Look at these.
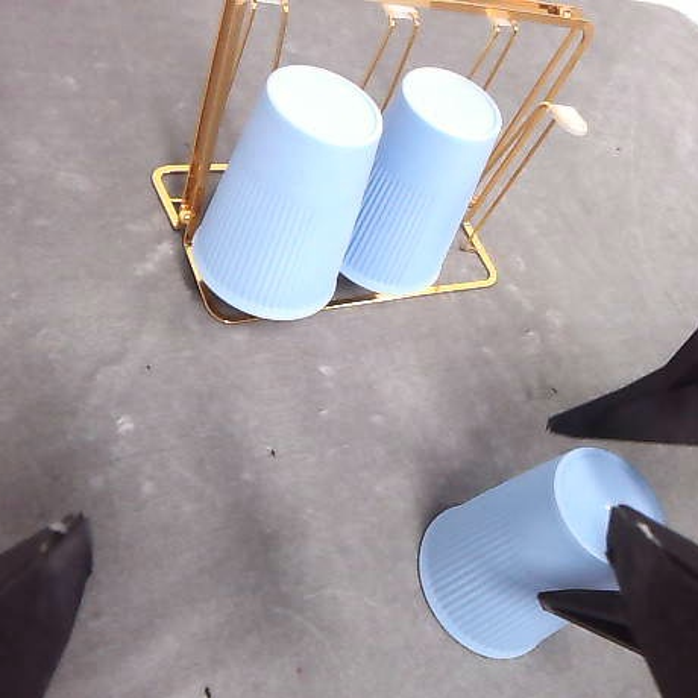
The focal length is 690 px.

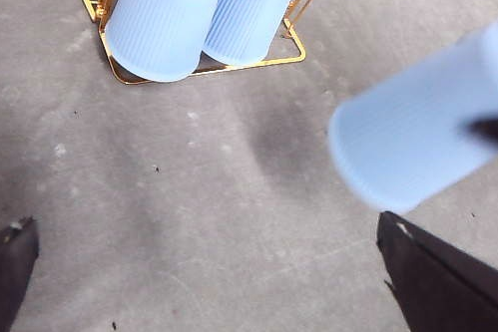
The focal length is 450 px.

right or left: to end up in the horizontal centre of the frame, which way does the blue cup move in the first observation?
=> left
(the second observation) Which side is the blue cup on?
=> left
